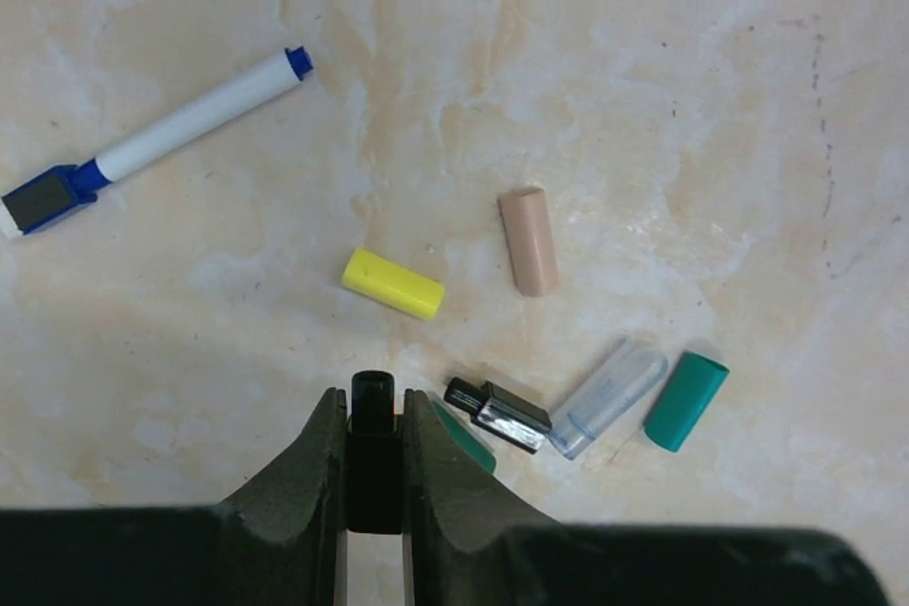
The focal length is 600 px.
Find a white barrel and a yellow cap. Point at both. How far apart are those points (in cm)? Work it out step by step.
White barrel: pixel (249, 90), depth ≈ 16.8 cm
Yellow cap: pixel (378, 278), depth ≈ 17.9 cm
Difference across the image ≈ 6.4 cm
Depth difference = 17.9 − 16.8 = 1.1 cm
Straight-line distance = √(difference across the image² + depth difference²) = √(6.4² + 1.1²) = 6.5 cm
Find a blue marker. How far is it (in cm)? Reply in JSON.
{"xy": [62, 191], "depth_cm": 17.8}
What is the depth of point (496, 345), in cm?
19.1
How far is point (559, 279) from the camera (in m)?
0.183
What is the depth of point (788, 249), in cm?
17.4
